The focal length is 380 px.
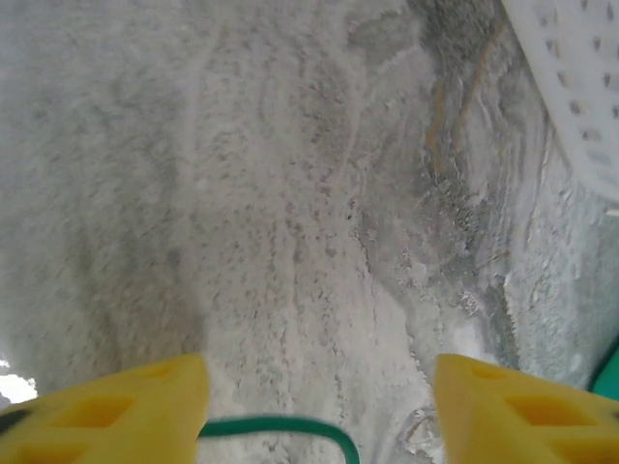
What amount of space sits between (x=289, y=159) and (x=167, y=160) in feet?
0.098

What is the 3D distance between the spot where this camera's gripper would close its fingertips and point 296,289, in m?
0.025

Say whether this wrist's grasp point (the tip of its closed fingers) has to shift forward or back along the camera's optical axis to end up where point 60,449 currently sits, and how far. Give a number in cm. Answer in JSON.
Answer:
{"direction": "back", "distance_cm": 3.3}

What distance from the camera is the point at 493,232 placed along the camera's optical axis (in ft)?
0.461

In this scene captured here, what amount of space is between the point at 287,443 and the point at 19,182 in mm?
103

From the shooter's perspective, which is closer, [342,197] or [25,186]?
[25,186]

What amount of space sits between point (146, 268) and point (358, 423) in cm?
9.2

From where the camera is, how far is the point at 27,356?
0.083 meters

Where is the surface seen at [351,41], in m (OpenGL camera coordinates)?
(0.010, 0.050, -0.099)

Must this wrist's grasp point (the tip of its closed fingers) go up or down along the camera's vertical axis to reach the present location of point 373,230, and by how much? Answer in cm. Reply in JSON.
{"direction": "up", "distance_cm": 3.6}

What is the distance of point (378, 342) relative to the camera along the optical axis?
128 mm

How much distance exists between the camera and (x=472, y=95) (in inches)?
4.76

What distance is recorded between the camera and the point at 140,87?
0.080 metres

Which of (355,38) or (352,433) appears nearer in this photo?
(355,38)

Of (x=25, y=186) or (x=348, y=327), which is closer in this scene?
(x=25, y=186)

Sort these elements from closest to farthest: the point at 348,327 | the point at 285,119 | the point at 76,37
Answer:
the point at 76,37
the point at 285,119
the point at 348,327

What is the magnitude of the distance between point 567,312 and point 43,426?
20.1cm

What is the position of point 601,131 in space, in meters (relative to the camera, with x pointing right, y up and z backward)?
(0.087, 0.030, -0.113)

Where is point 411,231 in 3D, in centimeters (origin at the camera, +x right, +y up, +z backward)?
(3.1, 0.0, -12.3)

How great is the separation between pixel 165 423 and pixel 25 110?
2.60 inches

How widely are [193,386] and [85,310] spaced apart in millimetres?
30

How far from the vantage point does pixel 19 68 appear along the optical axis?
2.79 inches

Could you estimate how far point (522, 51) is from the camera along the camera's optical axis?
126mm

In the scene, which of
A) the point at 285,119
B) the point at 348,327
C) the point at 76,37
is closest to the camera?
the point at 76,37

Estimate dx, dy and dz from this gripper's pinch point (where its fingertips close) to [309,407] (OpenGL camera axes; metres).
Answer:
(-0.003, -0.021, -0.028)

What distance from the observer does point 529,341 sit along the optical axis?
0.554 ft

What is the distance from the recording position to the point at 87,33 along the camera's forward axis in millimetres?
74
